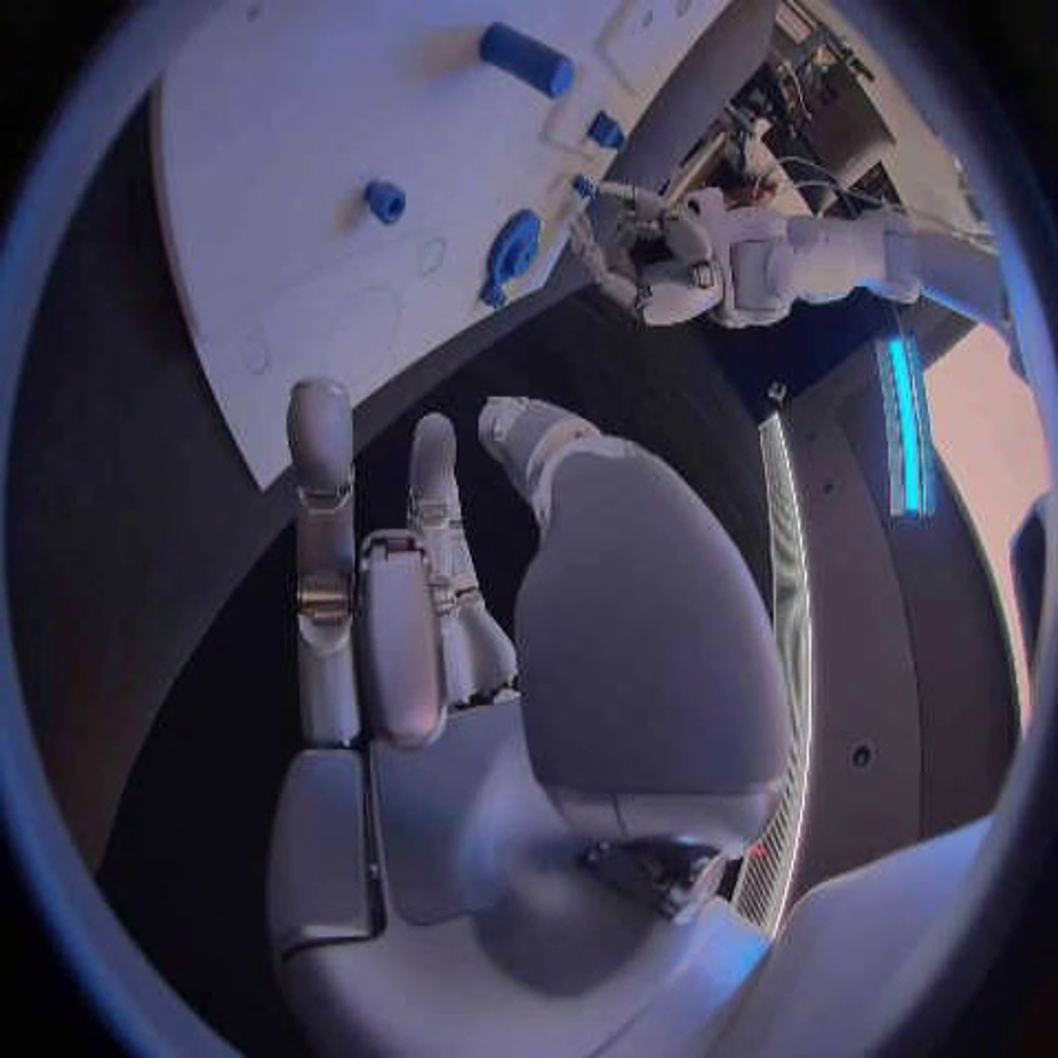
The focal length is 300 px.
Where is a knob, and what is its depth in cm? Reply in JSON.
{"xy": [512, 247], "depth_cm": 20.6}
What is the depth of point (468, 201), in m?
0.137
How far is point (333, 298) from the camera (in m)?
0.111
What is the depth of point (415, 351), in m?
0.222
